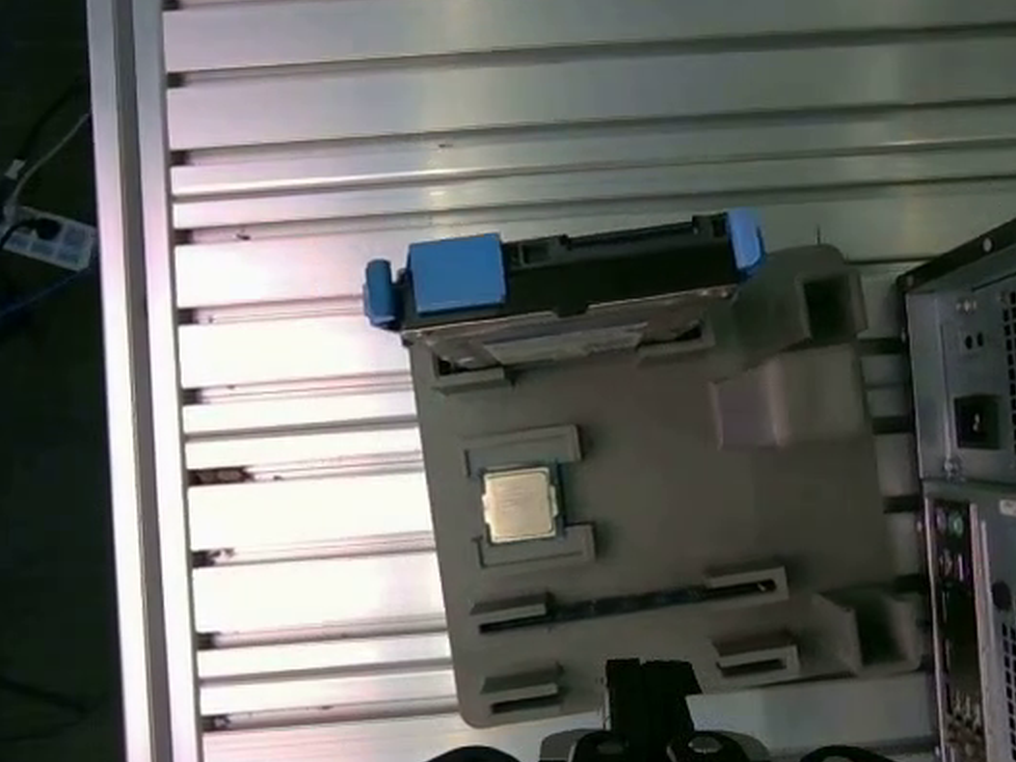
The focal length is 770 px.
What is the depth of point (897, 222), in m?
0.386
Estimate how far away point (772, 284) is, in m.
0.362
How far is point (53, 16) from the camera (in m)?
1.209
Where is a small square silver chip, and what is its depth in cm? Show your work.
Pixel: (517, 504)
Endpoints: (482, 508), (557, 502)
Span in pixels = sqrt((557 - 482)^2 + (508 - 502)^2) = 75 px
True span: about 3.5 cm
Depth = focal length * true span / span in pixels = 770 * 3.5 / 75 = 35.9 cm
